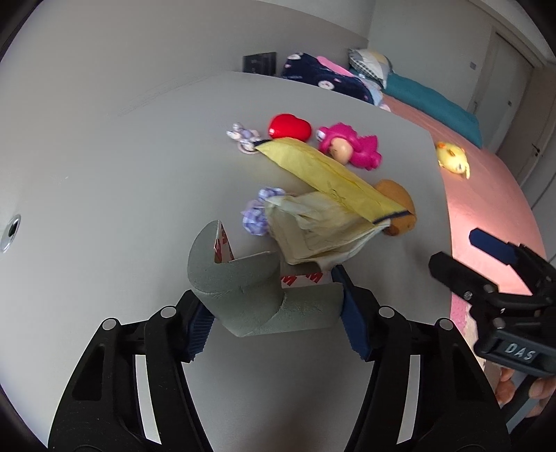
Prompt: Tell me which of the spot at pixel (430, 76) and the spot at pixel (381, 84) sits nearer to the lens.
Response: spot at pixel (381, 84)

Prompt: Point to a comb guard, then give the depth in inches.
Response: no comb guard in view

Prompt: How far are the spot at pixel (423, 109) and the spot at pixel (131, 235) from each other? (in inches) A rough figure will do. Digits only.
Response: 80

Prompt: Is the distance from the camera to the spot at pixel (340, 76) smaller than the distance from the camera to the grey table at pixel (104, 174)? Return a boolean.
Response: false

